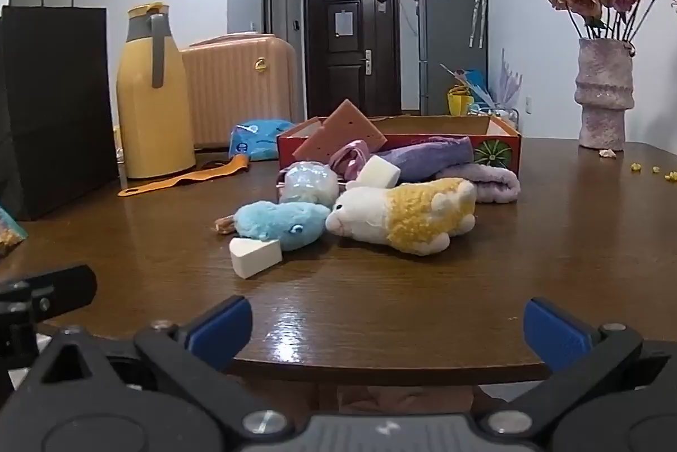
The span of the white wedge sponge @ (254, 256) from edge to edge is 1 in.
